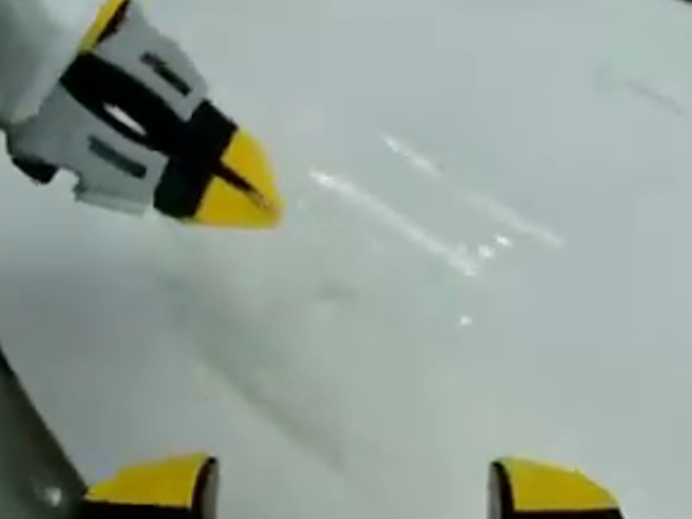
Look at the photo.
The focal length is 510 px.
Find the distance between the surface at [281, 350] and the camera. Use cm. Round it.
25 centimeters

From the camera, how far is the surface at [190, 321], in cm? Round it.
26 centimeters

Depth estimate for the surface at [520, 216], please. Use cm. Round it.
32 centimeters

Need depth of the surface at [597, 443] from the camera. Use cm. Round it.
21 centimeters

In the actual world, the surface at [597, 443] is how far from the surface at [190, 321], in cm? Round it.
21 centimeters

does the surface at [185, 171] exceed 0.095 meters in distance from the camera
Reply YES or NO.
YES

